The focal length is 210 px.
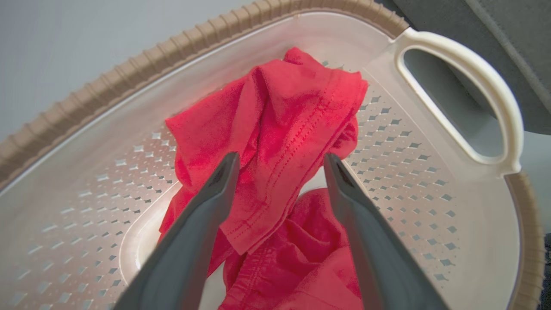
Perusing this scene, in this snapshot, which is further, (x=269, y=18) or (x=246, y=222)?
(x=246, y=222)

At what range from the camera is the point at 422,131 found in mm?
163

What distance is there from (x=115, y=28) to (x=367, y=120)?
315mm

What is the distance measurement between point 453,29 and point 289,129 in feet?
0.93

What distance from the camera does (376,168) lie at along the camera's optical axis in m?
0.22

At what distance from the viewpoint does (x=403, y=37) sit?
0.13 meters

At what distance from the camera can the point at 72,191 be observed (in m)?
0.10

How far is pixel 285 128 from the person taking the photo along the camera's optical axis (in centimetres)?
12.7

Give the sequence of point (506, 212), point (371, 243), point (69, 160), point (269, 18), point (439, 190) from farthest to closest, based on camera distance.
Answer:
point (439, 190)
point (506, 212)
point (269, 18)
point (69, 160)
point (371, 243)

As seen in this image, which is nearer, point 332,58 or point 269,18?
point 269,18

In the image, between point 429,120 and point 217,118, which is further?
point 429,120

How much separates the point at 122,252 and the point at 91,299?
3.6cm

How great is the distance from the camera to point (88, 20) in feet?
0.81

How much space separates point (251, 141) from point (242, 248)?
0.265 feet

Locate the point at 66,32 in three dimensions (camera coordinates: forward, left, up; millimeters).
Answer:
(237, 252, 138)

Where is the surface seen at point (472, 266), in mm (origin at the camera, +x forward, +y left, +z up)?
(151, -148, -90)

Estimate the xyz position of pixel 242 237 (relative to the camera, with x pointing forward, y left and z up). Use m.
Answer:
(0.151, 0.025, -0.065)

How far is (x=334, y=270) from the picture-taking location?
0.15m

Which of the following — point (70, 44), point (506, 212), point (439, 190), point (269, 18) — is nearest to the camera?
point (269, 18)

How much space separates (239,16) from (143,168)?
10.6cm

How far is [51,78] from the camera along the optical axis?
8.84 inches

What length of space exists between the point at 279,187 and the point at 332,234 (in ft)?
0.31

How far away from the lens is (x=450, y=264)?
0.541 feet
